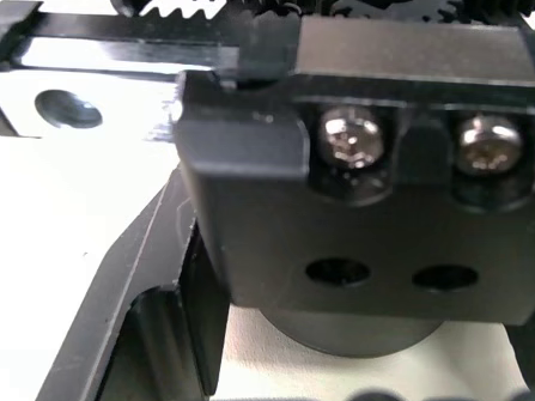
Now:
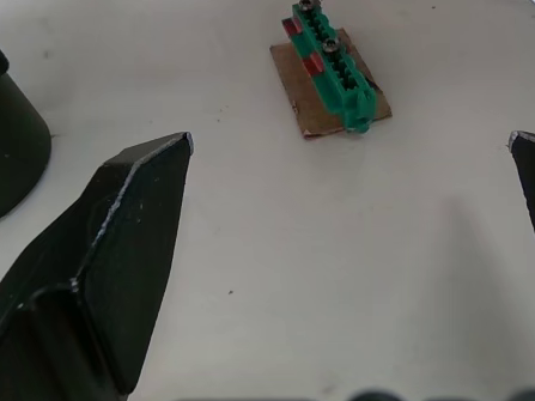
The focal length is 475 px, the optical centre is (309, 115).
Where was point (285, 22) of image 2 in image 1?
out of view
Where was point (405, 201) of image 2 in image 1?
out of view
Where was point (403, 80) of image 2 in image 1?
out of view
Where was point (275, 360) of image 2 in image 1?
out of view
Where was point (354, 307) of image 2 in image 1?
out of view
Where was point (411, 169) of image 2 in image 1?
out of view
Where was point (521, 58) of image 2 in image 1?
out of view
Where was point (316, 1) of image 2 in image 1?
out of view
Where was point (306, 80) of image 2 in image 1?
out of view
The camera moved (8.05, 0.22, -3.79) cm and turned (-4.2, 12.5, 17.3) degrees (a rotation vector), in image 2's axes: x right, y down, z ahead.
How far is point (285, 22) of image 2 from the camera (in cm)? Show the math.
Same point in image 1: out of view, so can't triangulate
Depth by eye ≈ 15.6 cm
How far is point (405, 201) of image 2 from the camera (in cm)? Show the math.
Same point in image 1: out of view, so can't triangulate
Depth by eye ≈ 12.4 cm
